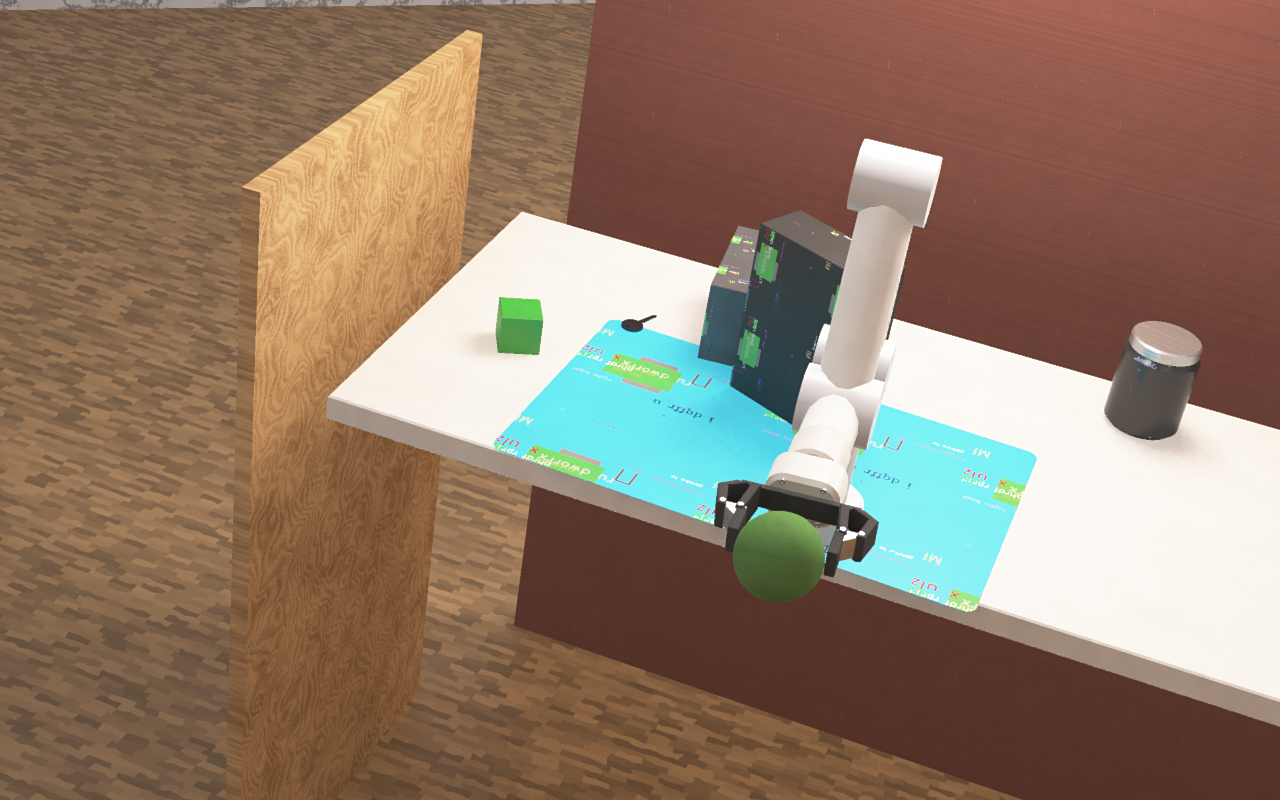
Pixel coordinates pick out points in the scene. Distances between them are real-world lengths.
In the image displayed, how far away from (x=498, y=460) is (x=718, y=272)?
35.1 cm

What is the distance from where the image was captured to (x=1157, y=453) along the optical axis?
197.5cm

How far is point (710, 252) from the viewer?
244.4cm

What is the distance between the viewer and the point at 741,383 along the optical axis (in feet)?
6.411

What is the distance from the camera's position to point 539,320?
1.945 m

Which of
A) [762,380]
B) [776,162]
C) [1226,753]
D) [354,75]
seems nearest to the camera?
[762,380]

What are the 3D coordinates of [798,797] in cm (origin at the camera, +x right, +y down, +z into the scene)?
(22.9, 57.4, 262.7)

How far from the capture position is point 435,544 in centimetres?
301.8

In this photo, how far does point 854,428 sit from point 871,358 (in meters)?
0.066

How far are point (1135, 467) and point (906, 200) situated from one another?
1.817 ft

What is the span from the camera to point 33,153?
4.024 m

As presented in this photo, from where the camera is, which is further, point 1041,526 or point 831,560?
point 1041,526

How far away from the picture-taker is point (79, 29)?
465.1 centimetres

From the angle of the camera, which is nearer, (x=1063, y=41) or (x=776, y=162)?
(x=1063, y=41)

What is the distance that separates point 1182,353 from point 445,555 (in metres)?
1.419

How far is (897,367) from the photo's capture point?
205.6cm

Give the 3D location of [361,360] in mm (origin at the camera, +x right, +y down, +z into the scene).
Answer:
(-324, -46, 2116)
